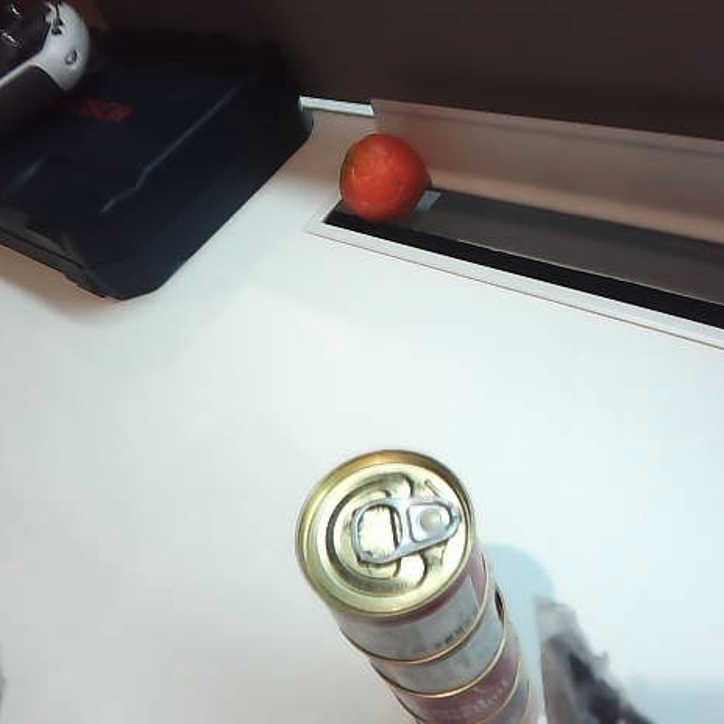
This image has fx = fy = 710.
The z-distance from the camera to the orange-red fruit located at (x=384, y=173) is 56.7 cm.
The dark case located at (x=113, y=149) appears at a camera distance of 65.2 cm.
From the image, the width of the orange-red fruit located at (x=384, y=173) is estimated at 7.3 cm.
